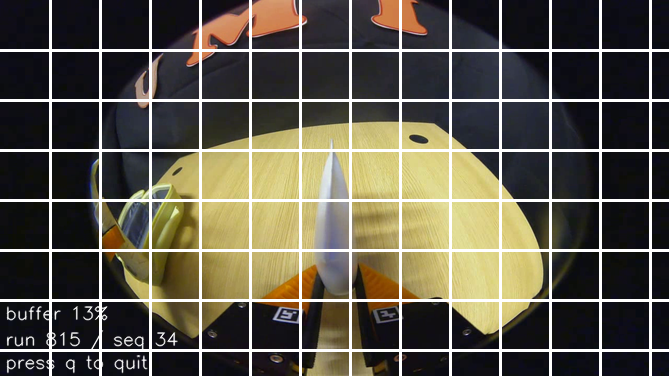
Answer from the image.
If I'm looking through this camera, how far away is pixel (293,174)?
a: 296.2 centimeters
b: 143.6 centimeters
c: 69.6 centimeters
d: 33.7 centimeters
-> d
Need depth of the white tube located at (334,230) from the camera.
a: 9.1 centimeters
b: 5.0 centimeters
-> a
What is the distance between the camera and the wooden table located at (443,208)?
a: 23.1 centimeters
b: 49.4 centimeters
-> a
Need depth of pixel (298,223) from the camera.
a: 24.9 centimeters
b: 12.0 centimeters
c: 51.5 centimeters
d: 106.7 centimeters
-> a
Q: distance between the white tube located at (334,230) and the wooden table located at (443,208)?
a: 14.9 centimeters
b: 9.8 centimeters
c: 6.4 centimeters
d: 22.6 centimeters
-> d
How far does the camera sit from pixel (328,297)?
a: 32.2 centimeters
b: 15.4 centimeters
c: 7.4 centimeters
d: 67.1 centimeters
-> b
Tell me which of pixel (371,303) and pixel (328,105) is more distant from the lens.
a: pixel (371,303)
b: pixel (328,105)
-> b
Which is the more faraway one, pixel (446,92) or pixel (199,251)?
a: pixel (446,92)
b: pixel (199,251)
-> a
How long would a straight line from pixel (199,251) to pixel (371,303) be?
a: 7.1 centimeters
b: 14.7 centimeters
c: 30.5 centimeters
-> c
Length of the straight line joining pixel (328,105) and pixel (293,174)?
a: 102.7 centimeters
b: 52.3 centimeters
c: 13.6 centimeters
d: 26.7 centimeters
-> d
